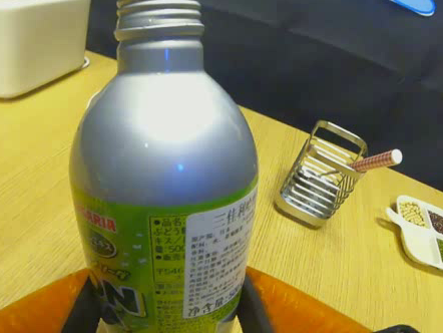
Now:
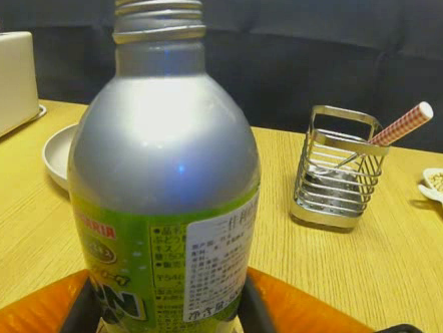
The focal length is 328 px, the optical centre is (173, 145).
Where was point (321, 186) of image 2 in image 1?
[307, 184]
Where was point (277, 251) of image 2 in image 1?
[254, 232]
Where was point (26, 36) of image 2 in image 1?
out of view
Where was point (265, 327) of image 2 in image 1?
on the gripper
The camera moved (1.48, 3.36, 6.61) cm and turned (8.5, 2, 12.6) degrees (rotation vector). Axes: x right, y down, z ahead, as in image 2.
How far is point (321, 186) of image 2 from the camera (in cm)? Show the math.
Match in image 1: (307, 184)
Lens distortion: too large to triangulate
Depth by eye ≈ 28.7 cm
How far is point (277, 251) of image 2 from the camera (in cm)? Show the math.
Match in image 1: (254, 232)
Lens distortion: too large to triangulate
Depth by eye ≈ 25.1 cm
